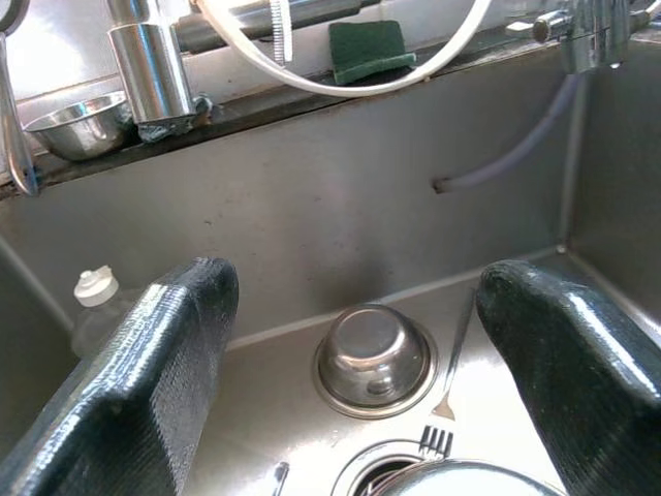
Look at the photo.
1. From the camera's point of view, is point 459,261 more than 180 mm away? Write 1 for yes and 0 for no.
1
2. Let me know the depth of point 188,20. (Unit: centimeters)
Around 29.8 cm.
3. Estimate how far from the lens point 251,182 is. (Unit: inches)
13.9 in.
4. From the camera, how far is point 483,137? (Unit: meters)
About 0.366 m.
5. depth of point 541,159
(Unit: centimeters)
Approximately 38.8 cm.
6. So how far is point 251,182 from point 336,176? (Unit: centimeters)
It's about 7.3 cm.
